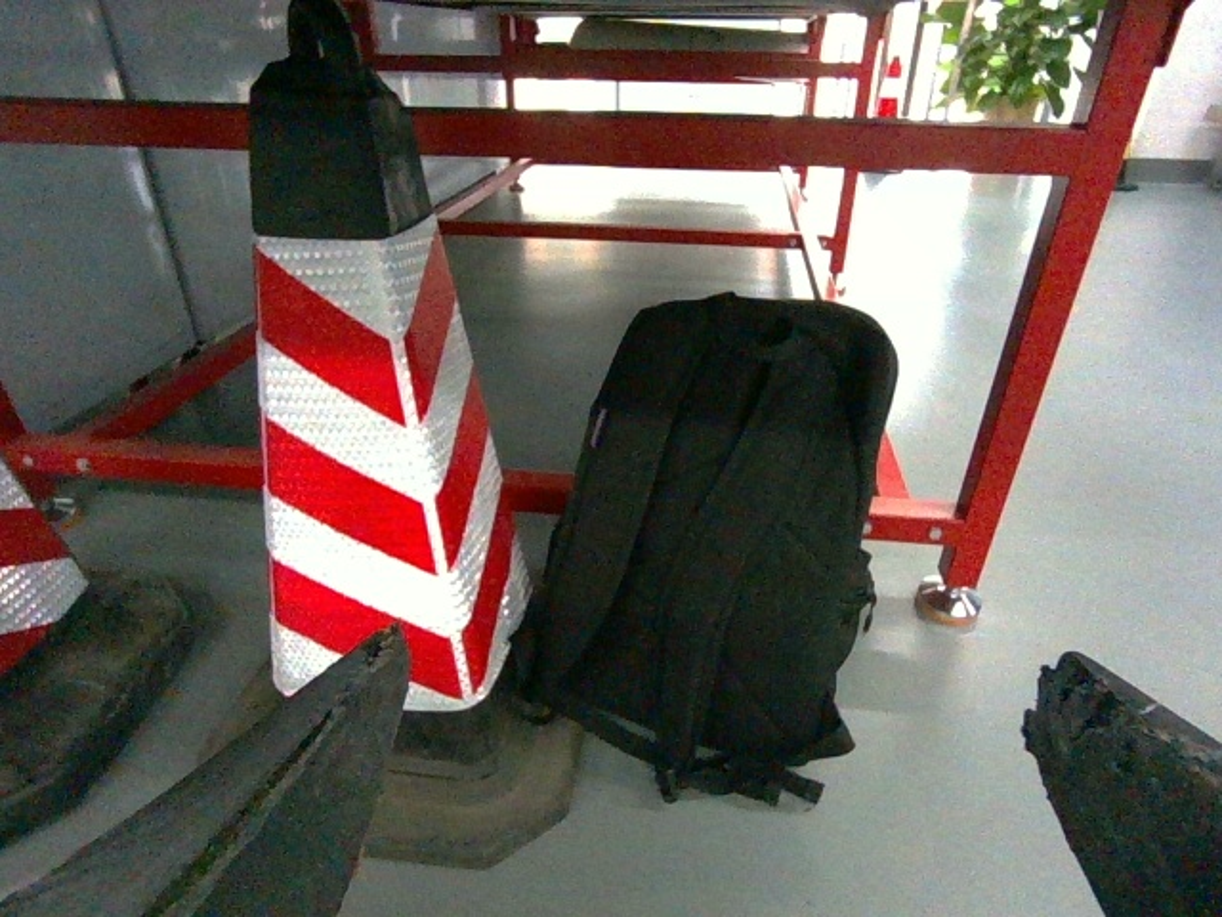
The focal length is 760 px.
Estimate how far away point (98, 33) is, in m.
1.19
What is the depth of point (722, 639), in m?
0.70
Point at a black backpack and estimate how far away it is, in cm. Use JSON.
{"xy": [736, 518], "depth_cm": 67.1}
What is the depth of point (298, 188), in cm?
51.8
